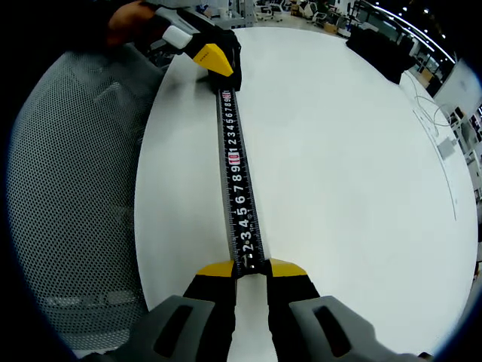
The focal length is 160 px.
> The black tape measure less wide than 0.01 m?
no
> distance from camera to the black tape measure? Answer in a sentence.
I'd estimate 0.130 m.
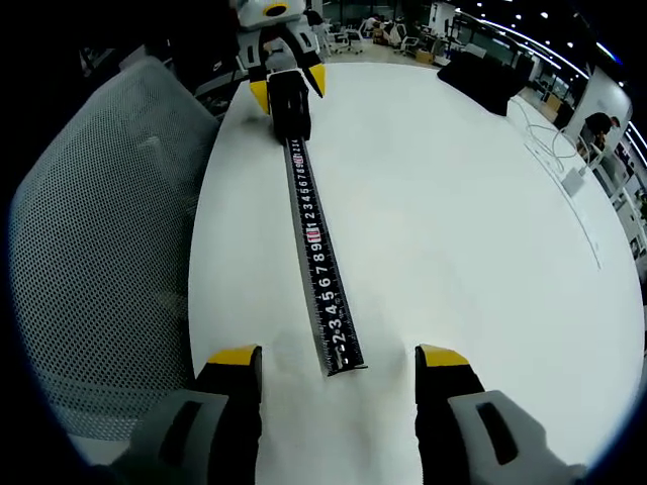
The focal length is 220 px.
> The tape measure at (331, 318) less wide than 0.04 m?
yes
> distance from camera to the tape measure at (331, 318)? Answer in a sentence.
I'd estimate 0.140 m.
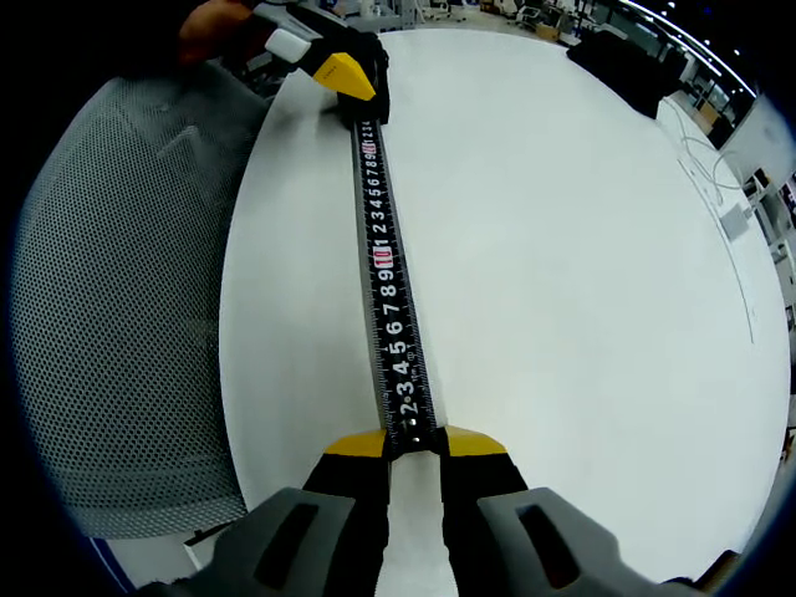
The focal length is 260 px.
> distance from camera to the black tape measure? Answer in a sentence.
I'd estimate 0.127 m.
